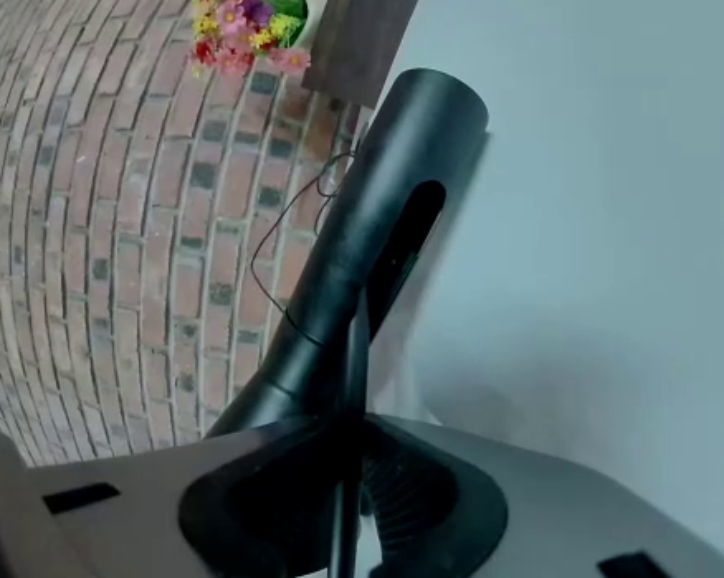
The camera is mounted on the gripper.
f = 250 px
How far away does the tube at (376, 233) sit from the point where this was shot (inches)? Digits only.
4.2

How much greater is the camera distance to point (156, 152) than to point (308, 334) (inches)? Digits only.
7.8

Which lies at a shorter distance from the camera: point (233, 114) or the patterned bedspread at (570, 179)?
not in view

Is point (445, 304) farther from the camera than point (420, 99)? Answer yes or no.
yes

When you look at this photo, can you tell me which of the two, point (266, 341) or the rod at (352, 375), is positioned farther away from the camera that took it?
point (266, 341)

